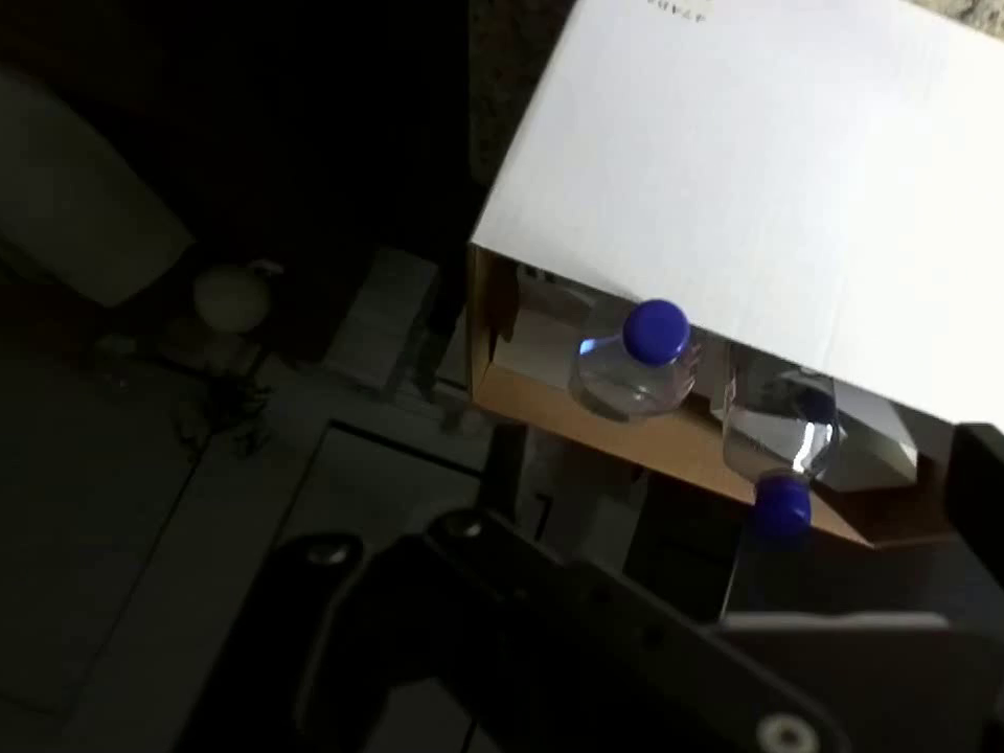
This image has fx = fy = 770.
Give me the width of the blue cap at column 655, row 322, please. (Unit: cm) Roughly 3.0 cm.
In this picture, how far from the camera is the blue cap at column 655, row 322 (cm)? Roughly 34.4 cm.
